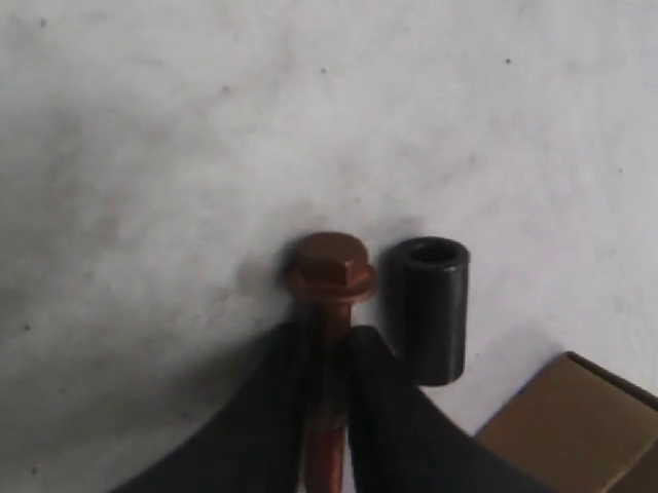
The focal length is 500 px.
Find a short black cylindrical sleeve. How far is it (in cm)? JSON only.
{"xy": [431, 307], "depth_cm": 10.9}
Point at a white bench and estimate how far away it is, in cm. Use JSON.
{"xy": [154, 123], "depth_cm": 8.6}
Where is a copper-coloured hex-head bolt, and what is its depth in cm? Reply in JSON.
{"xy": [327, 270], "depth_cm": 10.0}
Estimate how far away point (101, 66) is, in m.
0.08
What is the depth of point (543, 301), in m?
0.15
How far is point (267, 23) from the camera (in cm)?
8.9
